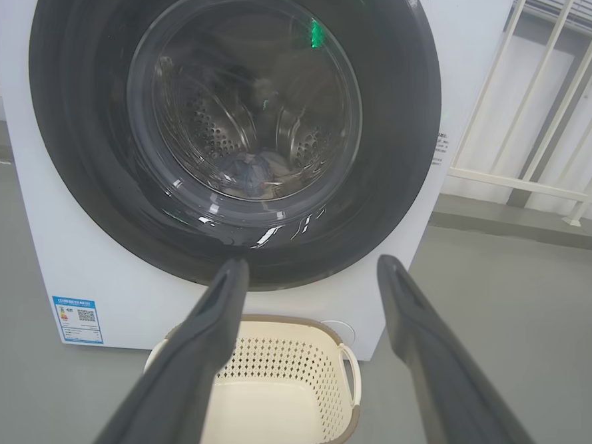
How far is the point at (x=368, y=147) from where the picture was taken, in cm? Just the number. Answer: 39.9
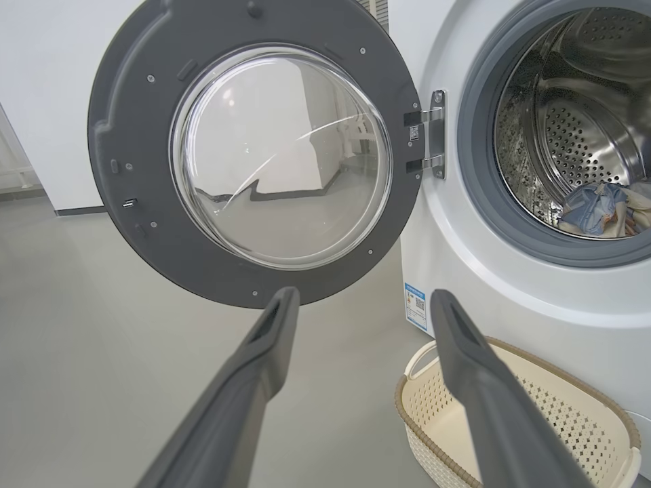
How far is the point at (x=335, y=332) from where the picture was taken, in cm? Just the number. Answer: 78.0
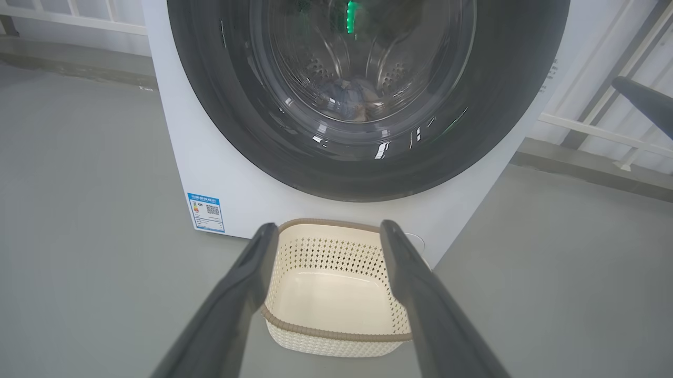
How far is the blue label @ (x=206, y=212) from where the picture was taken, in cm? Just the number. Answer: 51.5
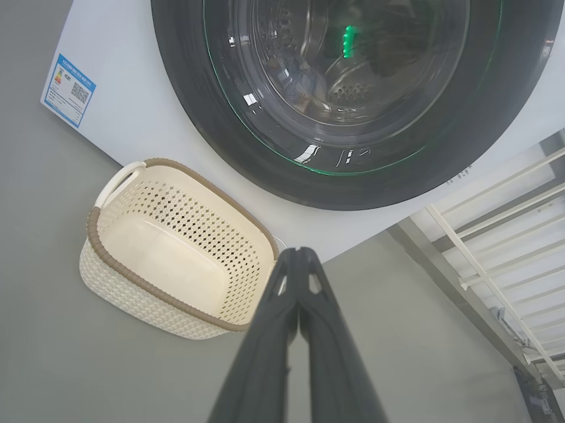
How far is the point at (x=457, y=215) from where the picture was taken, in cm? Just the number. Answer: 141.6
